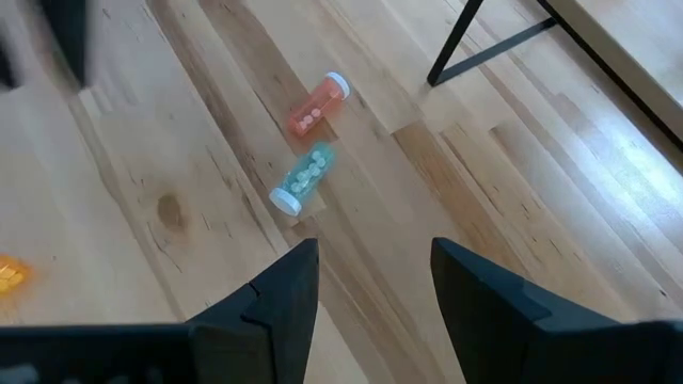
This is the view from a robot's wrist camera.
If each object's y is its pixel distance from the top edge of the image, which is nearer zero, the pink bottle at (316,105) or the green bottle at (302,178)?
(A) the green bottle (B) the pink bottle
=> (B)
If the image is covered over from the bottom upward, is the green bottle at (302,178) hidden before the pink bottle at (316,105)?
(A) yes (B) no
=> (A)
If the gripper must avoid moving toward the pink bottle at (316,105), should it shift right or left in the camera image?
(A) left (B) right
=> (B)
